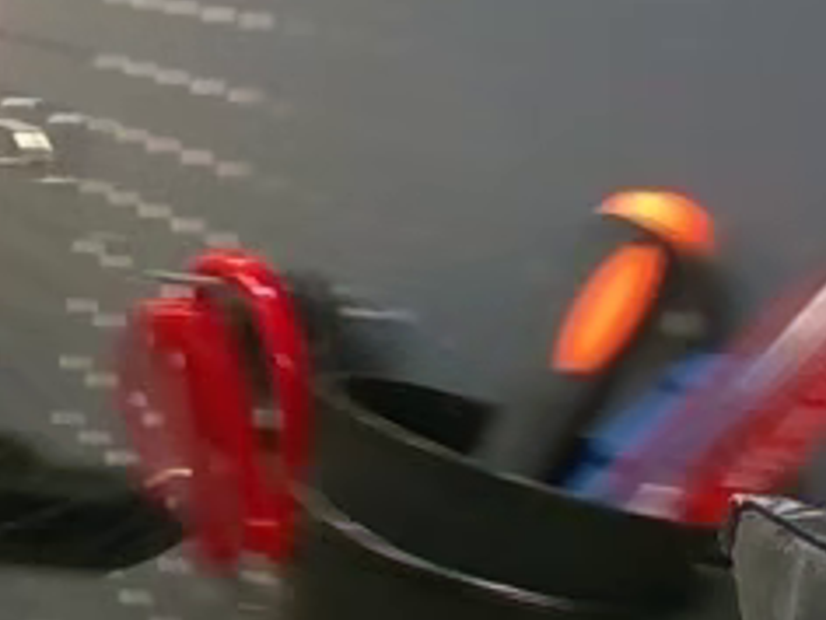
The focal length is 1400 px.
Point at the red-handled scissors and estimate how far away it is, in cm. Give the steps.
Location: (211, 369)
Edge pixels: (213, 253), (213, 562)
Span in pixels = 562 - 253 = 309 px
Actual span: about 9.0 cm
Depth = focal length * actual span / span in pixels = 1400 * 9.0 / 309 = 40.8 cm
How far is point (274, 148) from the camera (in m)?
0.45
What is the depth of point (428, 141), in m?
0.38
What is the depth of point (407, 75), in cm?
39.2
